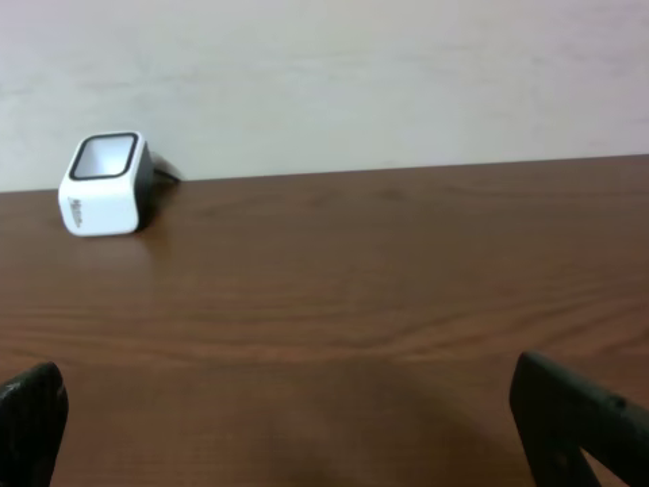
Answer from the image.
nearer the camera? the point at 148,349 or the point at 629,50
point at 148,349
Q: distance between the point at 330,388 and the point at 248,118, in centimetres? Number only.
38
Which is nearest the camera out of the point at 39,153 and the point at 480,336?
point at 480,336
checking depth order, the point at 248,118 or the point at 330,388 nearer the camera?
point at 330,388
What is the Euclidean distance between the point at 629,50 and the point at 39,153, in centimetres? Number only.
76
Need depth of the point at 553,226 from the camera. [centimetres] Number only.
47
